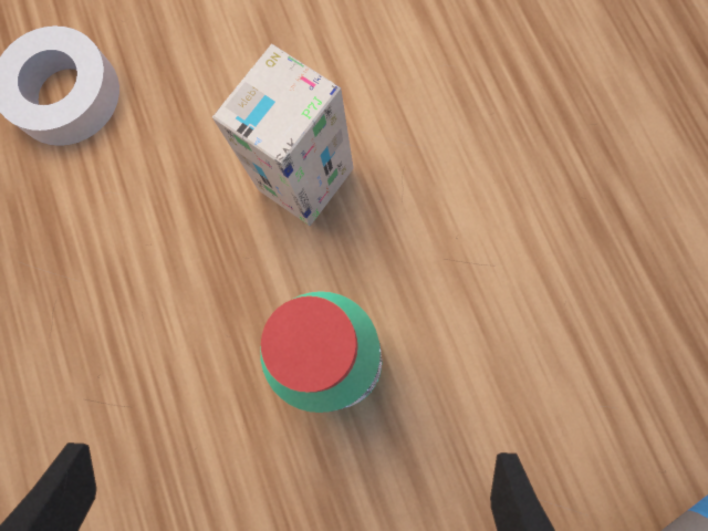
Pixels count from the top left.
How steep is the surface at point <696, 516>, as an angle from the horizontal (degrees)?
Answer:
approx. 88 degrees
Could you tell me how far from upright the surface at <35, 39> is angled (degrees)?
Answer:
approx. 90 degrees
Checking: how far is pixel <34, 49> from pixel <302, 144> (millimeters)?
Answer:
approx. 184 mm
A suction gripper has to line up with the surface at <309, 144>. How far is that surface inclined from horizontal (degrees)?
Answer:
approx. 90 degrees
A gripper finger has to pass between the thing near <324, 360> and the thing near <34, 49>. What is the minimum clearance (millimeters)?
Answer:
approx. 158 mm
